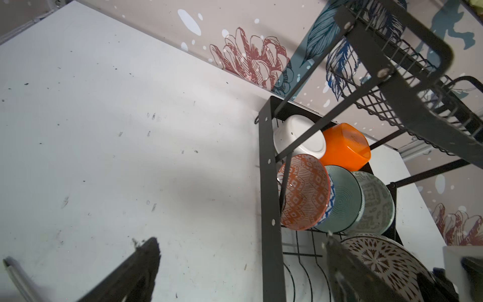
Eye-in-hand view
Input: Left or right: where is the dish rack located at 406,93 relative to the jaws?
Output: Right.
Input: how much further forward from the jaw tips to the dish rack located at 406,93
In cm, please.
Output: 8.0 cm.
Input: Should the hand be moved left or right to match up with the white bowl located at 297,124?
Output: Right.
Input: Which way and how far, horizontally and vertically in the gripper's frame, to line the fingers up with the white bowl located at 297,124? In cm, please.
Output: Right by 12.2 cm, down by 3.0 cm.
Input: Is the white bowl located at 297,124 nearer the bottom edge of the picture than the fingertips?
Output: No.
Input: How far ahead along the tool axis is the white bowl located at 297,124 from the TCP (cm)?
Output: 27.2 cm.
